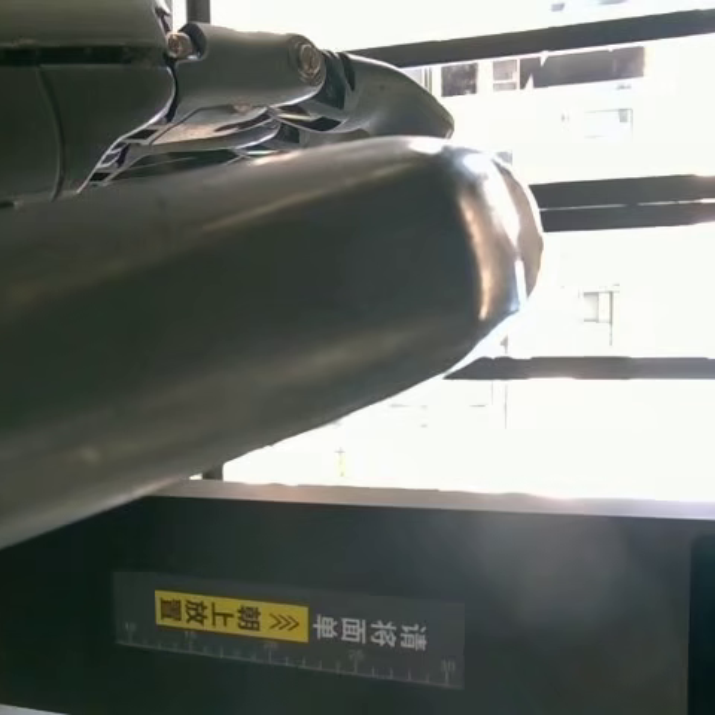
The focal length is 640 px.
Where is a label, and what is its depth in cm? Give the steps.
Pixel: (325, 632)
Endpoints: (115, 608), (462, 646)
Apparent span = √((462 - 115)² + (646 - 608)²) = 349 px
Actual span ≈ 20.4 cm
Depth = focal length × actual span / apparent span = 640 × 20.4 / 349 = 37.4 cm
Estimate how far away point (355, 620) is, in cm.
35.3
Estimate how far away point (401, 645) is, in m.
0.346
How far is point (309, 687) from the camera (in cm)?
36.3
